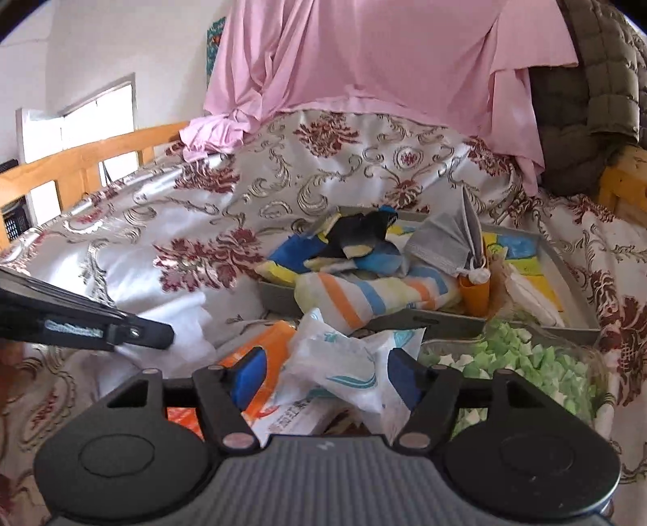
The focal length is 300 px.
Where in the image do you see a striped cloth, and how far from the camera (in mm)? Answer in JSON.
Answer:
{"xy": [375, 295], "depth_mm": 245}

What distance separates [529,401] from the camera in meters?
0.066

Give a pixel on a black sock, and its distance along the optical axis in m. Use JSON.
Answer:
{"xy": [359, 234], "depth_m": 0.304}

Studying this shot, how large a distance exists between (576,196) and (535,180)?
106mm

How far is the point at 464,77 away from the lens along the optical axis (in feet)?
2.417

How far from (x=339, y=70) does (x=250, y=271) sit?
84.3 centimetres

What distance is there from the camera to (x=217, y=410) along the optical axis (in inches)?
2.60

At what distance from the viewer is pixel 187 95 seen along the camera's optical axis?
105.6cm

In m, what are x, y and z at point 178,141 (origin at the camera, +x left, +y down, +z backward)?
(0.417, -0.392, -0.707)

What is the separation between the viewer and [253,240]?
17.00 inches

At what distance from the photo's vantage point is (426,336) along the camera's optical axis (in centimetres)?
25.4

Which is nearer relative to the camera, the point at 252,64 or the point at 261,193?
the point at 261,193

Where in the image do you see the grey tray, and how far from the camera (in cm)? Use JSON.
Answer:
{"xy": [574, 283], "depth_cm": 27.4}

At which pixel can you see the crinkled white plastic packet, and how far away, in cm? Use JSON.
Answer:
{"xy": [347, 364], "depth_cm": 14.3}

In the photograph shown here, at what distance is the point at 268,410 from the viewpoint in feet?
0.548

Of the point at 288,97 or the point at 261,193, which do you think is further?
the point at 288,97

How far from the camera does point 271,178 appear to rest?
543mm

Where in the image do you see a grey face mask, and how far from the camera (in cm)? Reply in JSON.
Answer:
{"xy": [440, 239], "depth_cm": 28.0}

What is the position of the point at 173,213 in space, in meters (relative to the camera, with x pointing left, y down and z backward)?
(0.228, -0.100, -0.398)

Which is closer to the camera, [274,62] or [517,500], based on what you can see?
[517,500]

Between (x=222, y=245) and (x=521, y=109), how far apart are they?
28.29 inches

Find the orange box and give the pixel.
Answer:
[266, 344]

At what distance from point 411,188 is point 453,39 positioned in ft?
2.342
